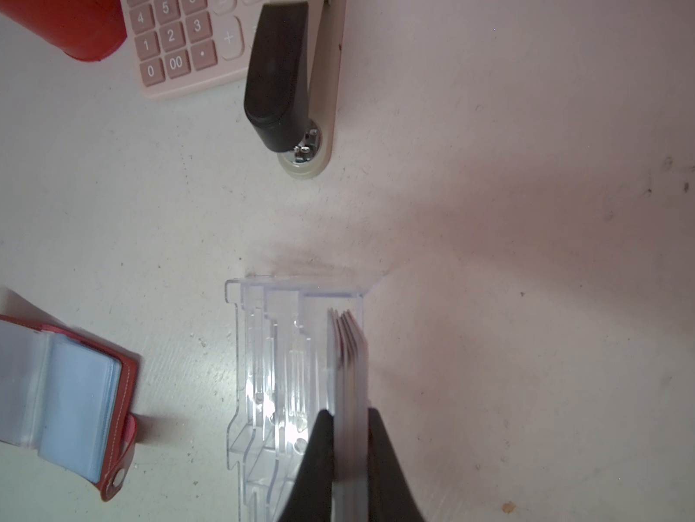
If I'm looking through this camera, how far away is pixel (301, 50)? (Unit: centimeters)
14.3 cm
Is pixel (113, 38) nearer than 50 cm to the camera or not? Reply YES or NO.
YES
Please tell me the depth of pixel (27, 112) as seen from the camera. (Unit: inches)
9.9 in
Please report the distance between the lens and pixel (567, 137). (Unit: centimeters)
16.9 cm
